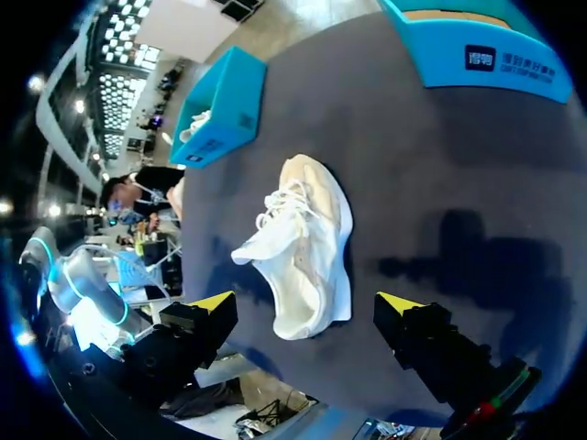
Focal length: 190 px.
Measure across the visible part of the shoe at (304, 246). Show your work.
True span ≈ 15.6 cm
Opposite edges: (260, 273), (351, 220)
Span in pixels = √((351 − 260)² + (273 − 220)²) = 105 px
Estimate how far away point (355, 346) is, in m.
0.284
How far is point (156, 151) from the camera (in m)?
4.681
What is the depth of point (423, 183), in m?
0.235
